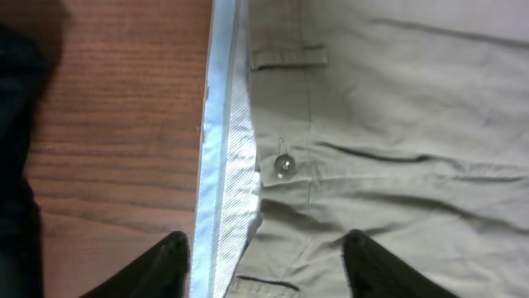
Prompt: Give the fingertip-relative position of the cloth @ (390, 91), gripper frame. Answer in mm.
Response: Right by 93 mm, up by 23 mm, forward by 128 mm.

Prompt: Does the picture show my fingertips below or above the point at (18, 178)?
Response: Below.

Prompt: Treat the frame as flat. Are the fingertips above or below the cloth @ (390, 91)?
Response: Below.

